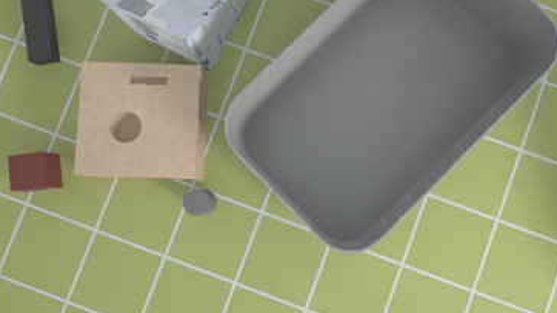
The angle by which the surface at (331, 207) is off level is 0°.
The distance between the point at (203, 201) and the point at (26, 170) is 124 millimetres.
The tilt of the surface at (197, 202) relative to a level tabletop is 1°.
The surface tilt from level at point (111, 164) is 0°.
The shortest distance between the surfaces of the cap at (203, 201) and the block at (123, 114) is 8 millimetres.
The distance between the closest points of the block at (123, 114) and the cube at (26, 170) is 20 millimetres.
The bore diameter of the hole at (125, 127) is 22 millimetres.
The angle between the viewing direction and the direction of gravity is 6°.
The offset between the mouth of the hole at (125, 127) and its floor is 12 millimetres.
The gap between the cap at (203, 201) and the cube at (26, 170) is 95 millimetres.
